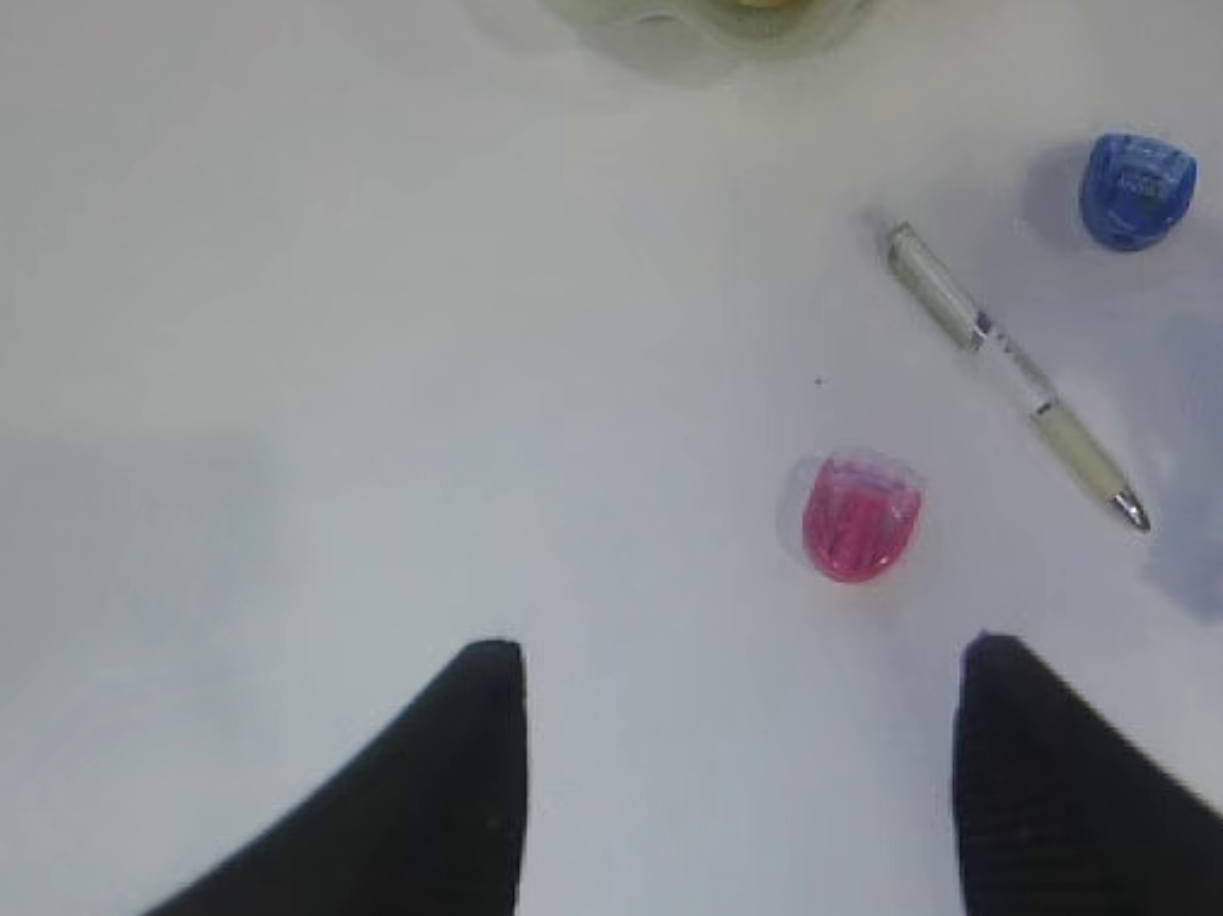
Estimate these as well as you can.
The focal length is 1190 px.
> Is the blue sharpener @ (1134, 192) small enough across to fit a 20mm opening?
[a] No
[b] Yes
a
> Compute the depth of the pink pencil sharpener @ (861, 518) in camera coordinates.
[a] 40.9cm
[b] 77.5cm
a
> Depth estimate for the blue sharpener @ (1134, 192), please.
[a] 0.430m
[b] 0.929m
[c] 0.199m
a
